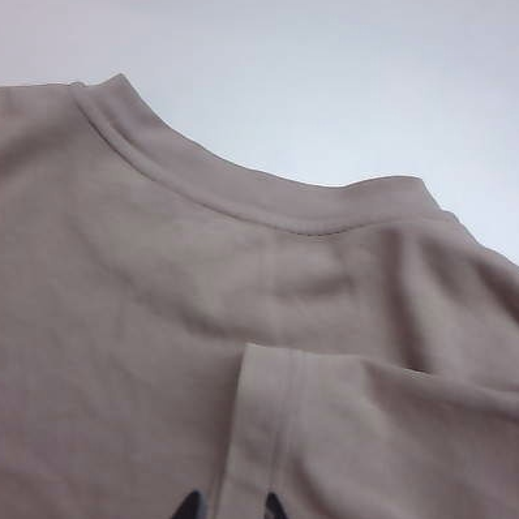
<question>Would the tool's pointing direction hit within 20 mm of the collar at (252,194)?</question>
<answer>No</answer>
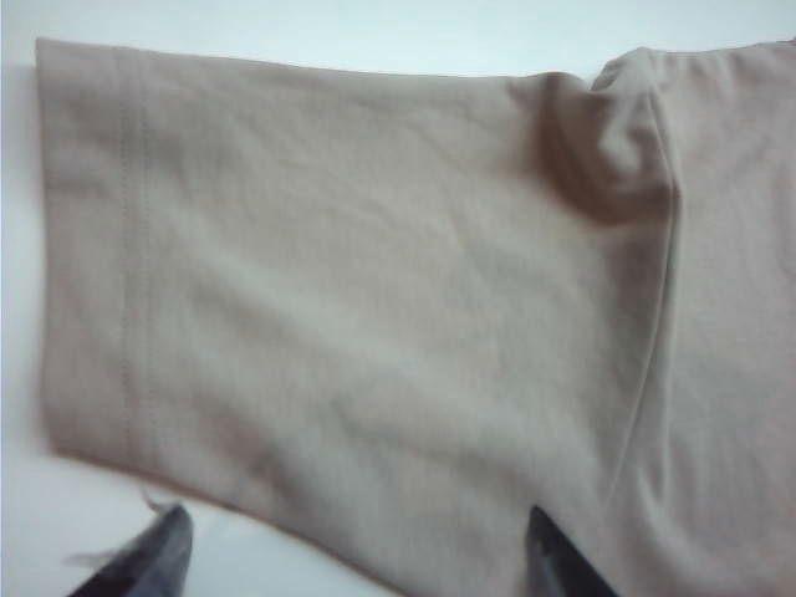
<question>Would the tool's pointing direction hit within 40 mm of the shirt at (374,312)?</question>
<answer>Yes</answer>
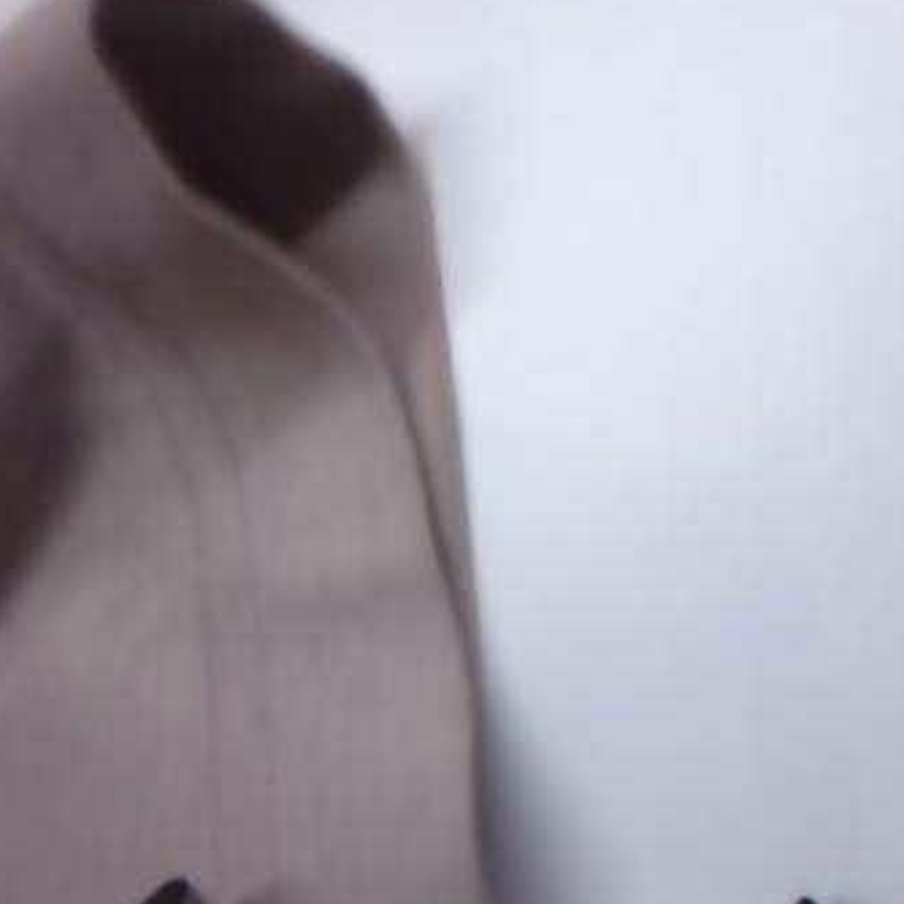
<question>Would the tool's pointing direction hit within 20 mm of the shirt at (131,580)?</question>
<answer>No</answer>
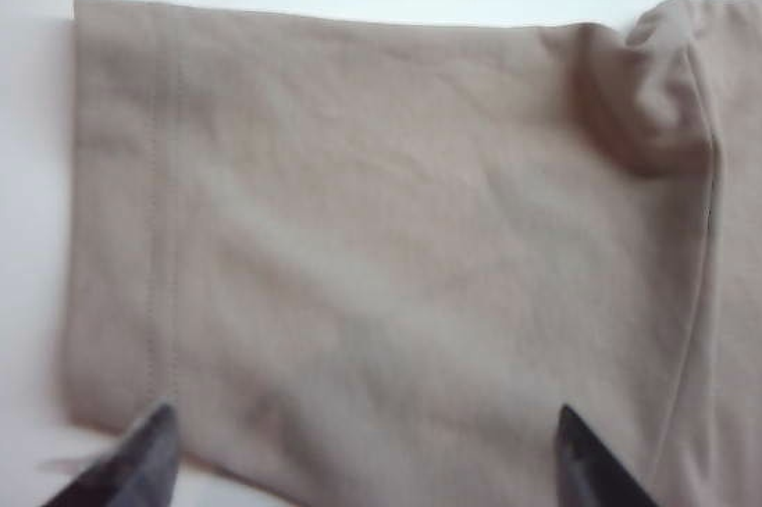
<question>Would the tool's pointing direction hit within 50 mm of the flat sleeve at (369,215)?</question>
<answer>Yes</answer>
